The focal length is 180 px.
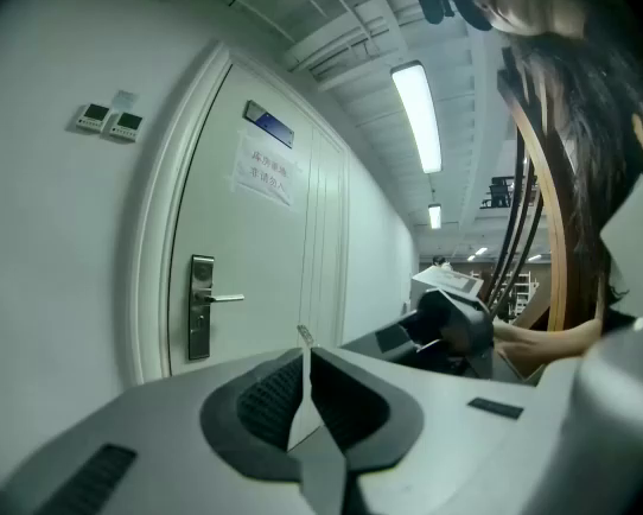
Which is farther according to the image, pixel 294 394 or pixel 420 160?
pixel 420 160

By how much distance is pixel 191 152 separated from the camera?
432 mm

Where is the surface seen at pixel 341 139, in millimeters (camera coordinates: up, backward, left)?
(838, -1148, -150)

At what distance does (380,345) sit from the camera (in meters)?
0.118

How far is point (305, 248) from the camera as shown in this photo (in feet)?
2.857

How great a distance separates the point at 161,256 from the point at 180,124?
40.8cm

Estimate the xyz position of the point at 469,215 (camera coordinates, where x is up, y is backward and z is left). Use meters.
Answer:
(0.795, -2.852, -2.774)

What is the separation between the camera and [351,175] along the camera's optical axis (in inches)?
52.12

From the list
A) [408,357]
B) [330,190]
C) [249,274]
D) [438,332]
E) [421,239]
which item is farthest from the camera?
[421,239]

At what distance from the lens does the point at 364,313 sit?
1.486 meters

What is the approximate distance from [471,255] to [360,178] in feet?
14.247

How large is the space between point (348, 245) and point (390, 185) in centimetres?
162.7

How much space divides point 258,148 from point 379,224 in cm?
144.0

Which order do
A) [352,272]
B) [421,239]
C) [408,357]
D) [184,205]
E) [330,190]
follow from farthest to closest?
[421,239], [352,272], [330,190], [184,205], [408,357]

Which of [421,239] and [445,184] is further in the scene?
[421,239]

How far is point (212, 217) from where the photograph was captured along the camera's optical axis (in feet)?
1.652

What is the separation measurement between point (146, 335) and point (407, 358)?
57.2cm

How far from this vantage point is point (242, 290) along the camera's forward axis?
1.940 ft

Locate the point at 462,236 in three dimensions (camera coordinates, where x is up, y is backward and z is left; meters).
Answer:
(0.490, -3.607, -3.243)

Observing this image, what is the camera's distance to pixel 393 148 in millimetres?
1768

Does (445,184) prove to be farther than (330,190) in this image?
Yes

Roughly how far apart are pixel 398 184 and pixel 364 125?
1.222 m

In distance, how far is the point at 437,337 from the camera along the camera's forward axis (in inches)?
5.22
